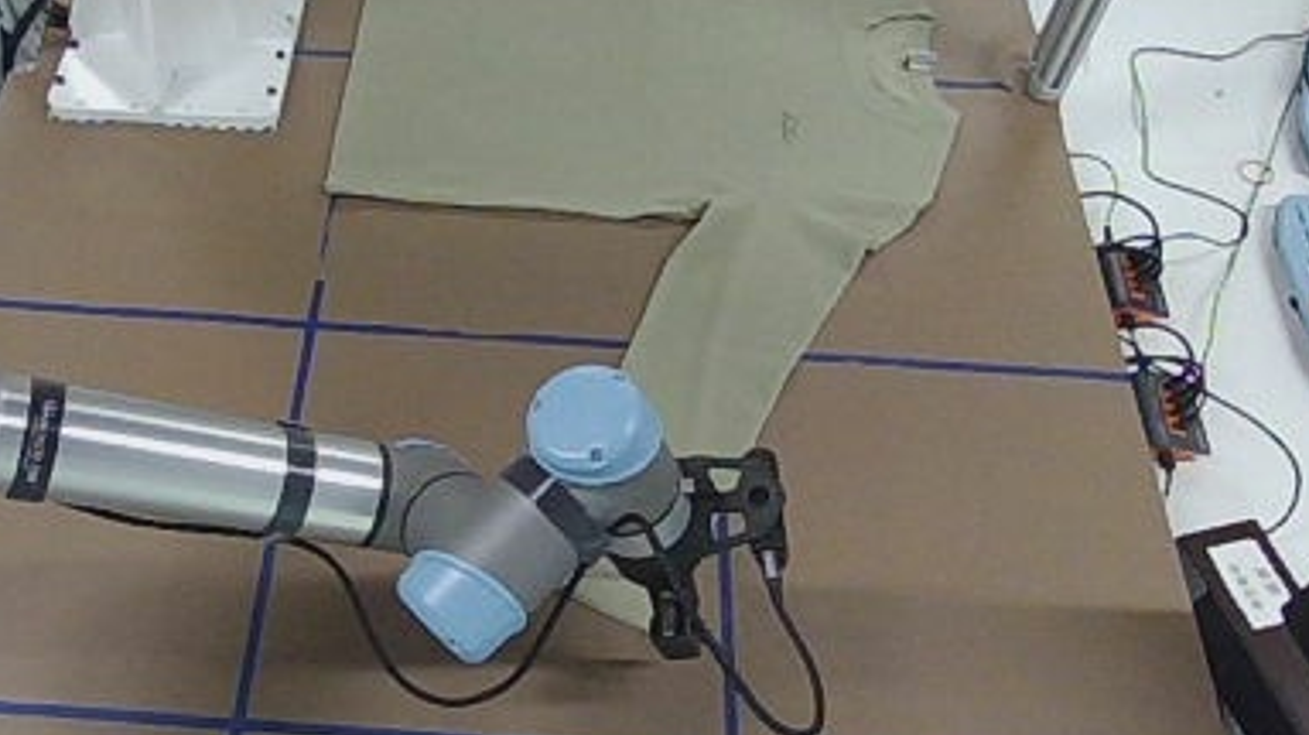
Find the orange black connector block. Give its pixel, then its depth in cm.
(1136, 285), 137.5 cm
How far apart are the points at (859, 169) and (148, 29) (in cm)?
78.9
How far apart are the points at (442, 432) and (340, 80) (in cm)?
48.9
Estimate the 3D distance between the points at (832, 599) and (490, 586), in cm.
45.0
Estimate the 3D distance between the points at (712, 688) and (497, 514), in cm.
37.3
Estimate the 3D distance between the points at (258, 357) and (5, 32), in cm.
53.5
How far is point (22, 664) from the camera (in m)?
1.055
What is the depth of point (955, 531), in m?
1.123
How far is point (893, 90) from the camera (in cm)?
144.2
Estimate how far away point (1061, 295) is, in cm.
127.7
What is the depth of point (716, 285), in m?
1.283
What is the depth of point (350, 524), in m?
0.857
